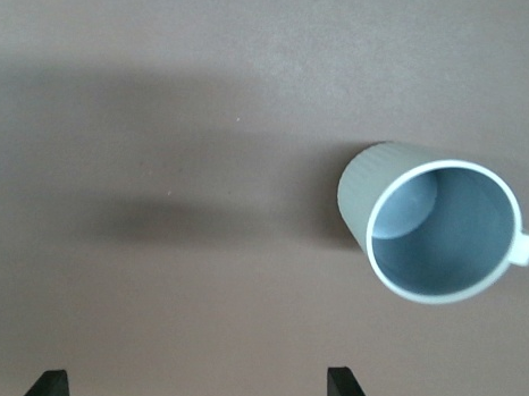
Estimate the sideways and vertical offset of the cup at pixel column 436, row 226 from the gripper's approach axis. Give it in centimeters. right 15.9 cm, then up 3.5 cm
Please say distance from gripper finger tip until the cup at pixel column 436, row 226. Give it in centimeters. 22.1 cm
